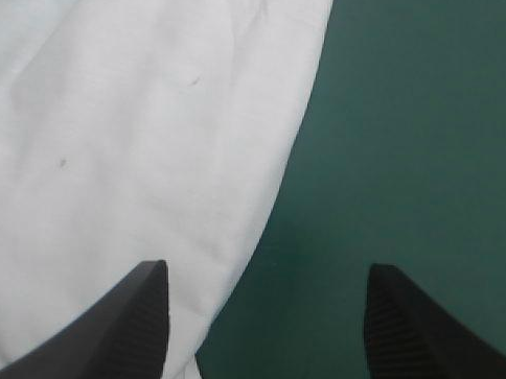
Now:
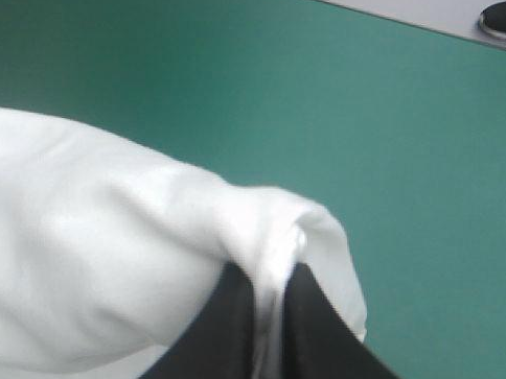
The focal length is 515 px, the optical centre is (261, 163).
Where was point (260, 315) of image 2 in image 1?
moved
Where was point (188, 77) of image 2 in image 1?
out of view
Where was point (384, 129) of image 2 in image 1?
out of view
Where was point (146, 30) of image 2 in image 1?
out of view
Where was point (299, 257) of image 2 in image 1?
moved
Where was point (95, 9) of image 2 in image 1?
out of view
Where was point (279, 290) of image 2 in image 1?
moved
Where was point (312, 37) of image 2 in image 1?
out of view
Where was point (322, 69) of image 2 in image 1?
out of view
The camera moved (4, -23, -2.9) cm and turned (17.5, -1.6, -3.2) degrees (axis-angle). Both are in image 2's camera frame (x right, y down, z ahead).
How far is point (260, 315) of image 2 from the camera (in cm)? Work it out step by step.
In image 1: it moved, so can't triangulate
Depth ≈ 10.4 cm
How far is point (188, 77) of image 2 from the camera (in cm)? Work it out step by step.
In image 1: out of view, so can't triangulate
Depth ≈ 44.4 cm
